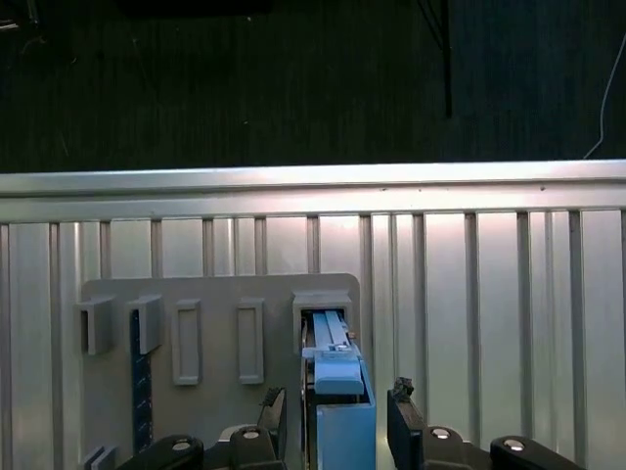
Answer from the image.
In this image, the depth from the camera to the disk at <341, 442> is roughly 134 mm.
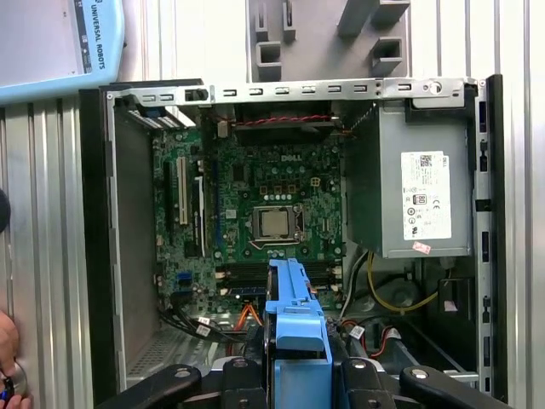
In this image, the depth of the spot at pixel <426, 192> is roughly 297 mm.
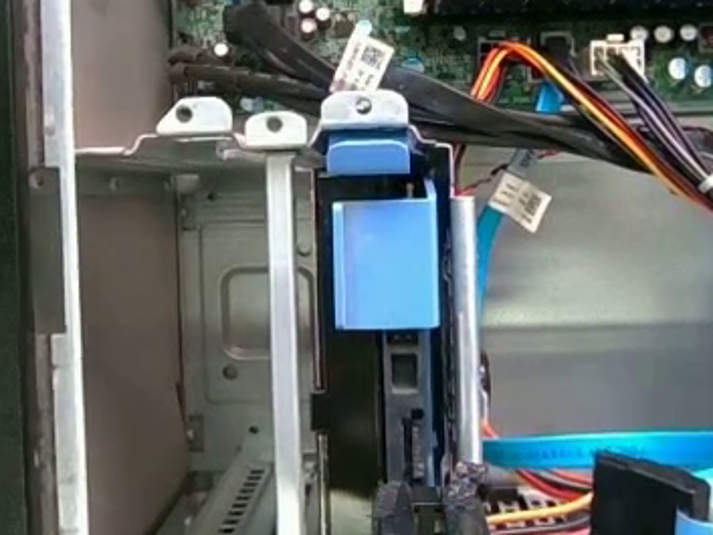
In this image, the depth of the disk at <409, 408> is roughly 169 mm.
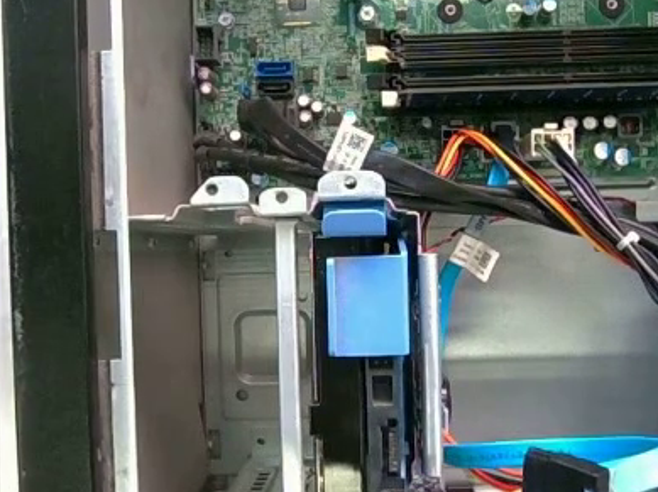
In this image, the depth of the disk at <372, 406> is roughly 178 mm.
